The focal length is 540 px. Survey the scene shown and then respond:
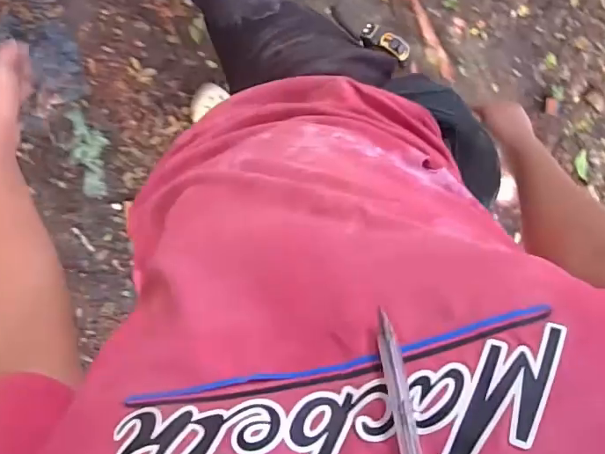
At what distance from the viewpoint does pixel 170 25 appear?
1.20m

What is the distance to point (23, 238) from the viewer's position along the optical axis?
0.42m

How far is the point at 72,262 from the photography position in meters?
1.43

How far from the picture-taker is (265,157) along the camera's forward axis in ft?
1.32

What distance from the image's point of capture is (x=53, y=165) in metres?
1.27

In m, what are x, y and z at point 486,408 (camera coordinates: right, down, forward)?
(0.071, 0.071, 0.191)

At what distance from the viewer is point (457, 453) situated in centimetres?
18.2

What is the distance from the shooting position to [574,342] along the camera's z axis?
0.648 ft

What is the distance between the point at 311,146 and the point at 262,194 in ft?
0.21

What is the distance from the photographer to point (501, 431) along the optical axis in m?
0.18

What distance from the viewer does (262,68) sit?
24.31 inches

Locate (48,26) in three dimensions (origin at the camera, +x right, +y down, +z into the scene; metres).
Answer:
(-0.604, -0.468, 1.122)

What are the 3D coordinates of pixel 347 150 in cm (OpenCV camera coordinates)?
(3.4, -5.7, 40.2)
